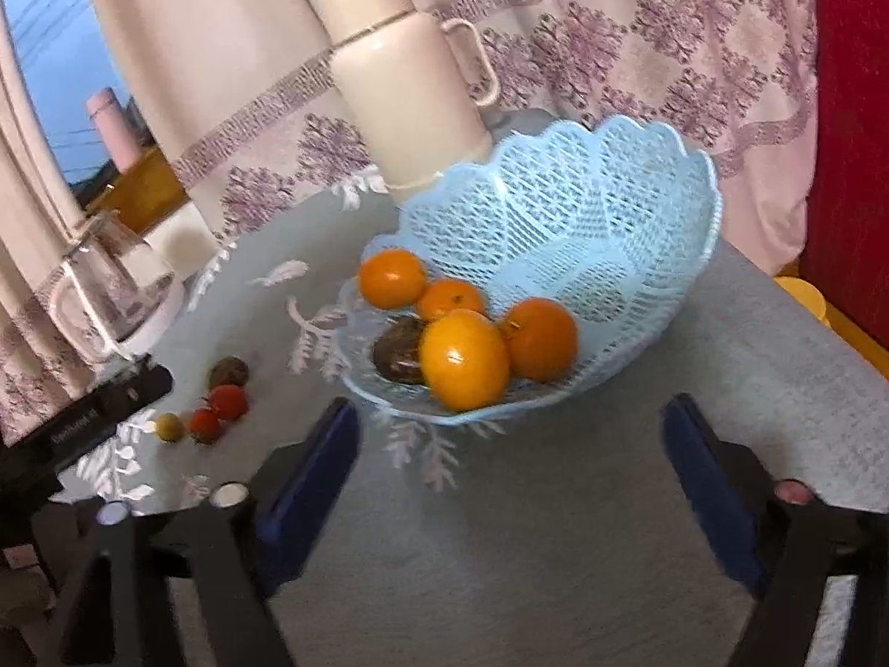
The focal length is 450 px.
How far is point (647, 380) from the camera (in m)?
0.193
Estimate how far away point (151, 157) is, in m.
0.579
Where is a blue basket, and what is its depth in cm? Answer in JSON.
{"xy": [603, 223], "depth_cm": 28.6}
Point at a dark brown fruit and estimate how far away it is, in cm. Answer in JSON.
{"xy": [394, 353], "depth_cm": 21.0}
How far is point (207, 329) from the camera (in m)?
0.424
